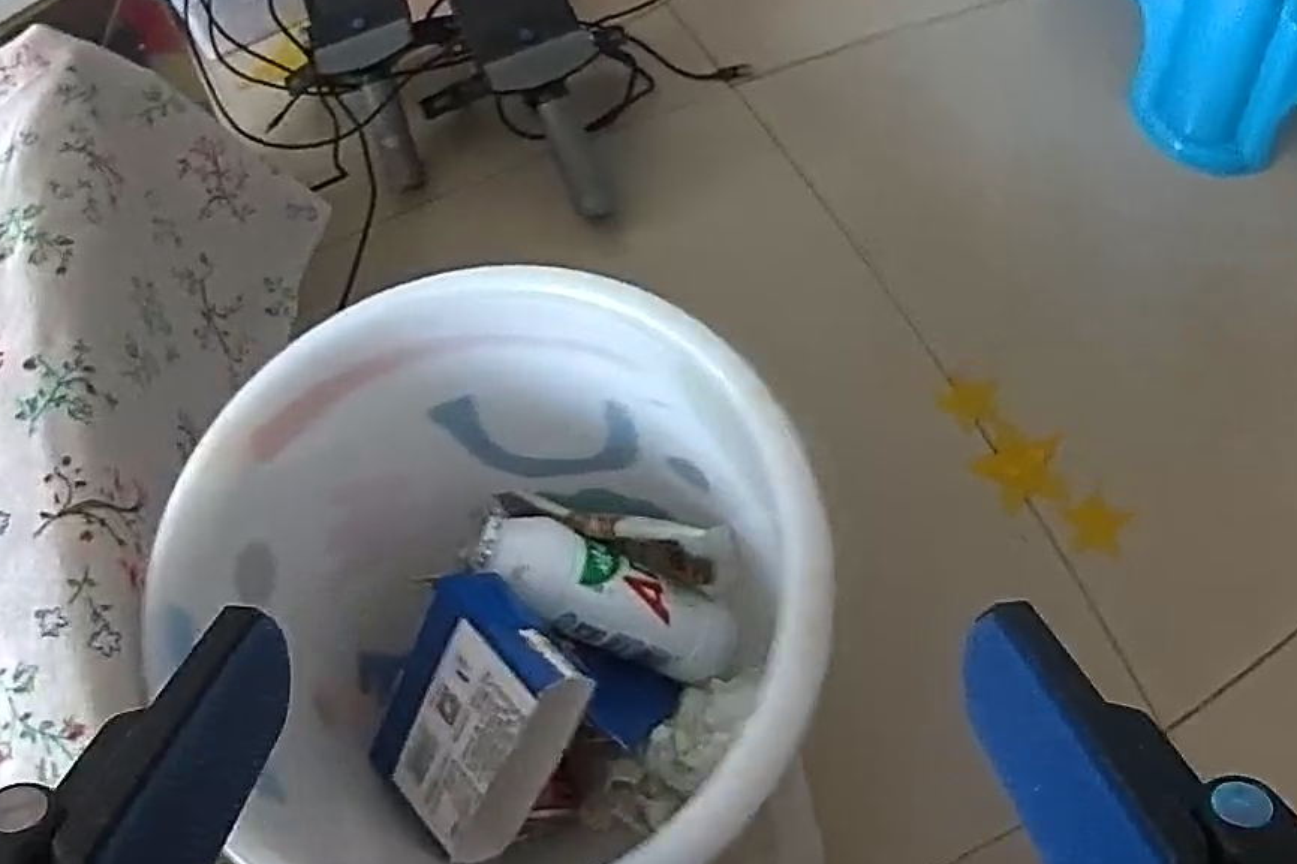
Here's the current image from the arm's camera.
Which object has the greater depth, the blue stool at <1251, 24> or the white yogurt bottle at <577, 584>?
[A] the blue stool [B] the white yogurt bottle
A
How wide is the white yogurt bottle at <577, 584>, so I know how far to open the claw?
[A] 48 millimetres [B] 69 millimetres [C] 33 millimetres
C
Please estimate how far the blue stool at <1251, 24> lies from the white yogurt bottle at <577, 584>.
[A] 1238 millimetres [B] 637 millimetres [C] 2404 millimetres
B
